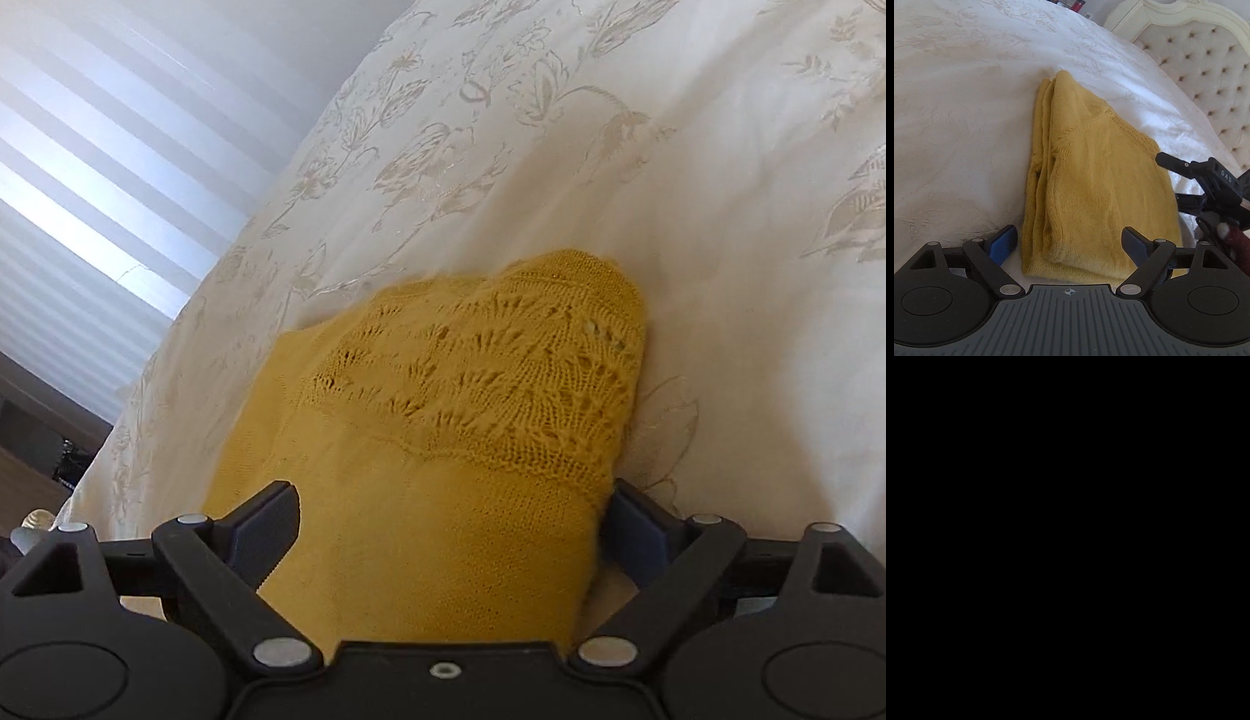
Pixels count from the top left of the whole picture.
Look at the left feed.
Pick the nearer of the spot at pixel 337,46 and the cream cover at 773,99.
The cream cover at 773,99, I think.
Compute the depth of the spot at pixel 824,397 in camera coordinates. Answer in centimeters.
The spot at pixel 824,397 sits about 10.3 cm away.
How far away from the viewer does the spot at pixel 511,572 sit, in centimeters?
10.4 cm or so.
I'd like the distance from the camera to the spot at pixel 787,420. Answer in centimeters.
That's 10.9 cm.
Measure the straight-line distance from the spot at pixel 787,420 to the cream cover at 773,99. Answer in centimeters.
Around 11.7 cm, point to point.
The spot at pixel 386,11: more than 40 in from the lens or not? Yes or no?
Yes.
